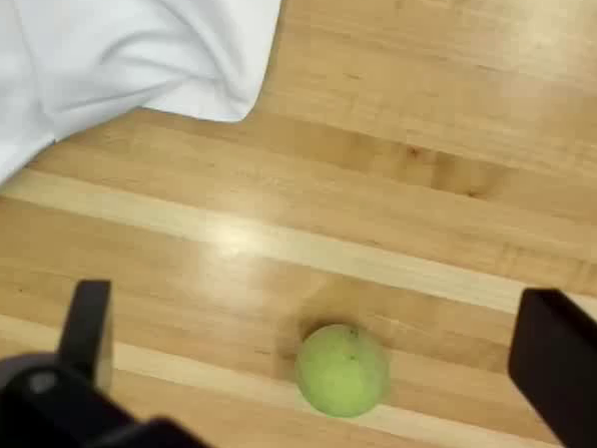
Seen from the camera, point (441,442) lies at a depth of 24 in.
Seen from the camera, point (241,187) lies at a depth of 20 in.
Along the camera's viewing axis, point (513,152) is 20 in out.
